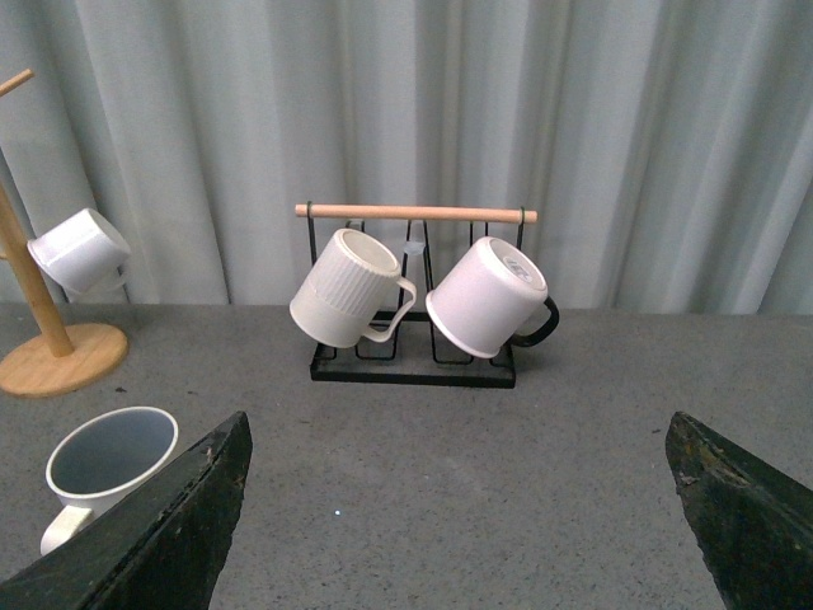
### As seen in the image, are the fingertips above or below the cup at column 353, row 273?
Below.

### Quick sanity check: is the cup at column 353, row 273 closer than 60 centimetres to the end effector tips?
Yep.

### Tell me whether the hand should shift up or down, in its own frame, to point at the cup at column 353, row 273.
Down.

